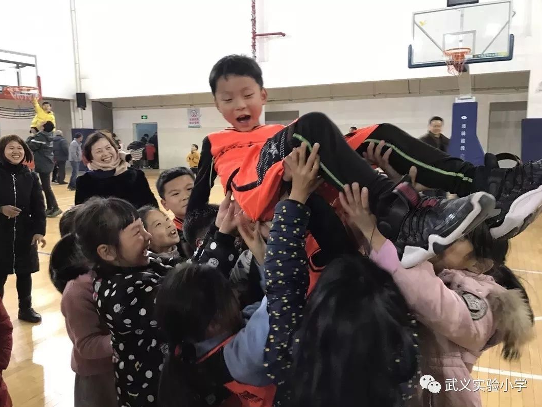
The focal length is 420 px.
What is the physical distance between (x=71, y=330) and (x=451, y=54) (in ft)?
23.9

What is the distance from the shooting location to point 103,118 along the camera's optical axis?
13.9 meters

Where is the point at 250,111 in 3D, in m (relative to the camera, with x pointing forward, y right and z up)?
(1.50, -0.08, 0.33)

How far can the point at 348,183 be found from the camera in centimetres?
101

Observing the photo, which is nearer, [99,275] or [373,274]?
[373,274]

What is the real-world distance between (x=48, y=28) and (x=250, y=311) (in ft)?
43.9

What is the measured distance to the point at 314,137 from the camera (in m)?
1.05

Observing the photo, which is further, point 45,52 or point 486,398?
point 45,52

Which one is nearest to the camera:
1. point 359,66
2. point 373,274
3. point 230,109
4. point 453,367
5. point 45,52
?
point 373,274

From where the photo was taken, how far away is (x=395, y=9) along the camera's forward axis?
338 inches

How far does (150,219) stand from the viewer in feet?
5.68

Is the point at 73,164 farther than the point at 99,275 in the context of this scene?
Yes

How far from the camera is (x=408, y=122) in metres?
10.2

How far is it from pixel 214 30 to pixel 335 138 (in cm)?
1051

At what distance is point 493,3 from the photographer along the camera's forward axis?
6.96 metres

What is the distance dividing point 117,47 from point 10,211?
1033cm

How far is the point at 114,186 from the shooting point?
2628 millimetres

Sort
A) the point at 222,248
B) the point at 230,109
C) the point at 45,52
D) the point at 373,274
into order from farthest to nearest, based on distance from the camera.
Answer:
the point at 45,52 → the point at 230,109 → the point at 222,248 → the point at 373,274

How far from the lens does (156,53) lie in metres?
11.4

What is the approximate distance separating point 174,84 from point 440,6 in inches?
265

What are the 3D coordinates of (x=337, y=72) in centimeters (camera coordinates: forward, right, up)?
(933, 149, 292)

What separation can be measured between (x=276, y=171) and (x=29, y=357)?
8.28 feet

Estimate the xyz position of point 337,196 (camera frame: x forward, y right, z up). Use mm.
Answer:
(1134, 180, 19)
